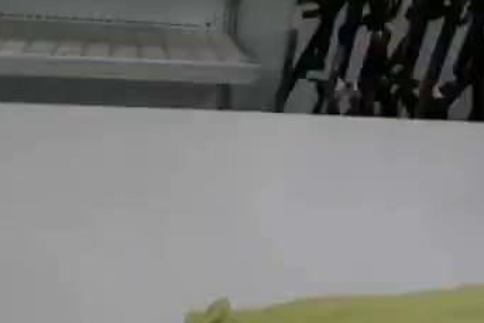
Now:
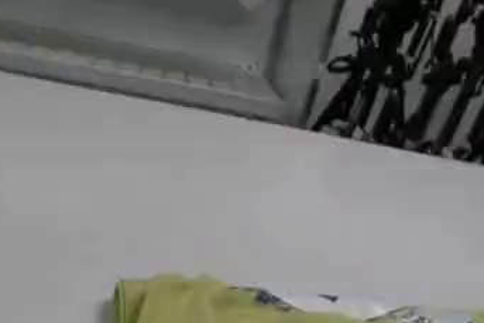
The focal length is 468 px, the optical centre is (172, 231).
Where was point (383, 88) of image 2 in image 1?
[364, 31]
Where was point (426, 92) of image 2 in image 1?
[410, 28]
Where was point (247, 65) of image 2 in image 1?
[206, 23]
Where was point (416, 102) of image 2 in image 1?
[399, 40]
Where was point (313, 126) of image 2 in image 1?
[288, 85]
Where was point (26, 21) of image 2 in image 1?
out of view
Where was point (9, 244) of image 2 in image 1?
out of view
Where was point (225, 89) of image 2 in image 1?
[185, 59]
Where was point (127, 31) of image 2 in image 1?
[60, 2]
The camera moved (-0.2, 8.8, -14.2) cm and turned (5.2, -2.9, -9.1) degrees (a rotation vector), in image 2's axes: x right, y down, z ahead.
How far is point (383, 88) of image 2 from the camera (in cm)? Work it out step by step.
In image 1: (364, 31)
Lens distortion: small
With the camera's turn undone = (364, 31) rotated by (-5.2, 2.9, 9.1) degrees = (412, 109)
Shift in x = 412 - 383 = 29 px
Pixels from centre = 412 - 172 = 240 px
Depth = (focal length · move right - pixels from centre · move ahead) / shift = (468 · (-0.2) - 240 · (-14.2)) / 29 = (-93.6 - (-3408)) / 29 = 3314.4 / 29 = 114.3 cm
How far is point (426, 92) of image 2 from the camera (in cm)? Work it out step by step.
In image 1: (410, 28)
Lens distortion: small
With the camera's turn undone = (410, 28) rotated by (-5.2, 2.9, 9.1) degrees = (459, 113)
Shift in x = 459 - 426 = 33 px
Pixels from centre = 459 - 172 = 287 px
Depth = (focal length · move right - pixels from centre · move ahead) / shift = (468 · (-0.2) - 287 · (-14.2)) / 33 = (-93.6 - (-4075.4)) / 33 = 3981.8 / 33 = 120.7 cm
